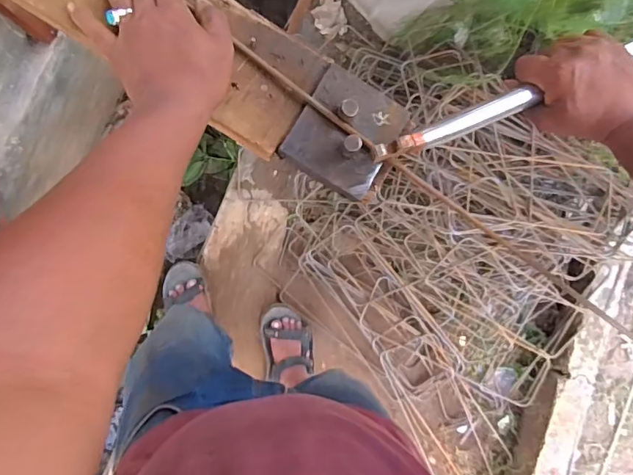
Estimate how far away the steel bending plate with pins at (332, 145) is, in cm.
43.4
